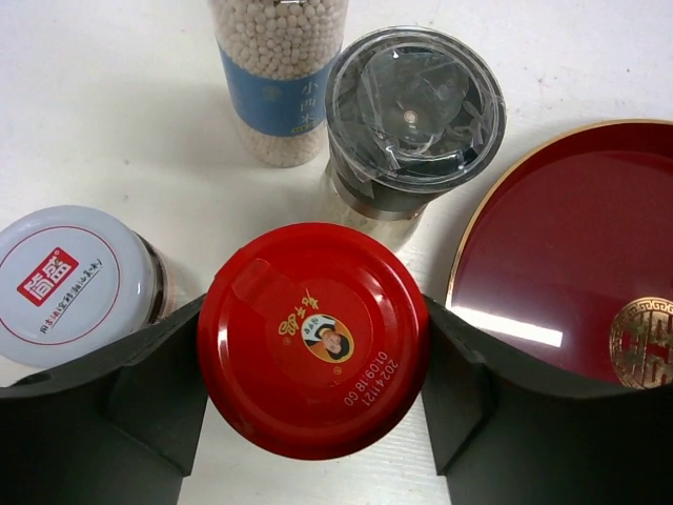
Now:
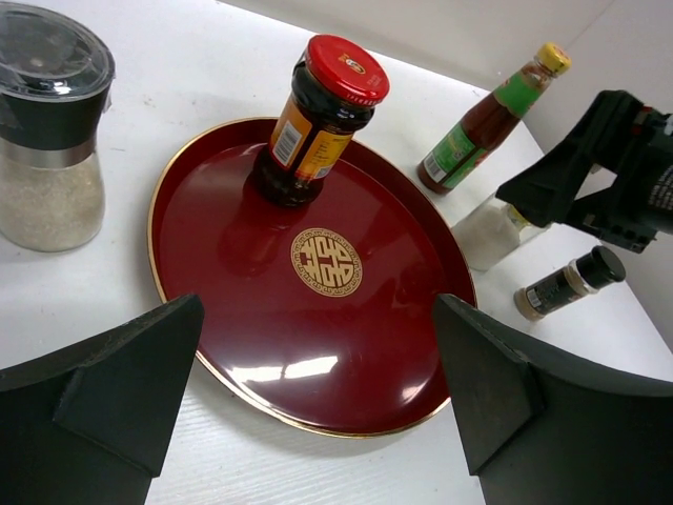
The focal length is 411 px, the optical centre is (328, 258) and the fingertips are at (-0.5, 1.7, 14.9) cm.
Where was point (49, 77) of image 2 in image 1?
[427, 158]
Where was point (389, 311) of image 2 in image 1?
out of view
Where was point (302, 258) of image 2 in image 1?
[625, 339]
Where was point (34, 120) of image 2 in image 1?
[390, 197]
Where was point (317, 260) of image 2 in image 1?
[645, 347]
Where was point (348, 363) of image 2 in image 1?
out of view
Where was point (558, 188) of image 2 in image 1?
out of view
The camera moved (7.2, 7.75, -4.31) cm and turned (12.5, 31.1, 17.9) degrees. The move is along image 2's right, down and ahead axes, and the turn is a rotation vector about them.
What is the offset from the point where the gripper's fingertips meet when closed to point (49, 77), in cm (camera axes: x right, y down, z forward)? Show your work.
In image 1: (427, 158)
Lens distortion: small
Corrected for the turn = (427, 158) rotated by (-12.5, -31.1, -17.9) degrees = (179, 259)
Disparity in y = 259 - 77 = 182 px
Pixels from centre = 259 - 258 = 1 px
Depth = (focal length · move down - pixels from centre · move ahead) / disparity = (411 · 7.75 - 1 · (-4.31)) / 182 = (3185.25 - (-4.31)) / 182 = 3189.56 / 182 = 17.5 cm
Right of the camera ≈ -12.1 cm
Down from the camera ≈ -7.8 cm
Offset = (right, down, depth) - fingertips = (-12.1, -7.8, 17.5) - (-0.5, 1.7, 14.9) = (-11.6, -9.5, 2.6) cm
Is that point where the fingertips would close? no
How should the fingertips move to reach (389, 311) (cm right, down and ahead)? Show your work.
In image 1: out of view, so can't triangulate
Depth by eye ≈ 36.8 cm
Right of the camera = (x - centre x) · depth / focal length = (389 - 328) · 36.8 / 411 = 5.5 cm
Down from the camera = (y - centre y) · depth / focal length = (311 - 258) · 36.8 / 411 = 4.7 cm
Offset = (right, down, depth) - fingertips = (5.5, 4.7, 36.8) - (-0.5, 1.7, 14.9) = (6.0, 3.0, 21.9) cm
Is that point where the fingertips would close? no
